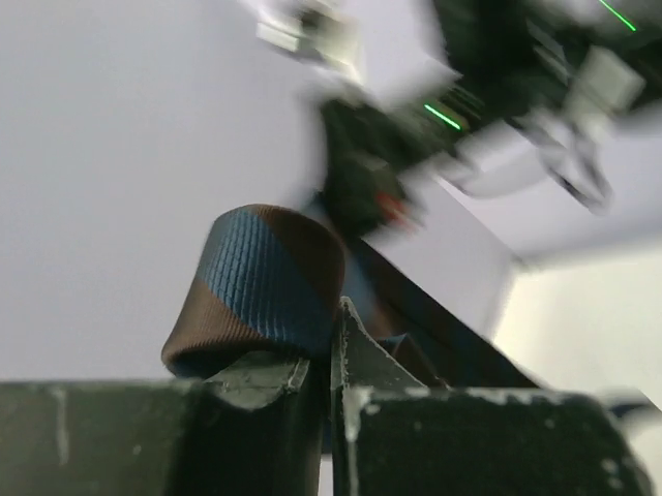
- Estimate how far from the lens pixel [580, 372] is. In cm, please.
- Roughly 68.7 centimeters.
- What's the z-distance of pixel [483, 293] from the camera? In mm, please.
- Roughly 966 millimeters.
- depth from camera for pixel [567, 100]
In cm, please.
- Roughly 24.8 centimeters.
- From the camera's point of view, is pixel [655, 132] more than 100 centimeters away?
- No.
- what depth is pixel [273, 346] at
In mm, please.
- Roughly 92 millimeters.
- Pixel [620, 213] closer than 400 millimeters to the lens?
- No.
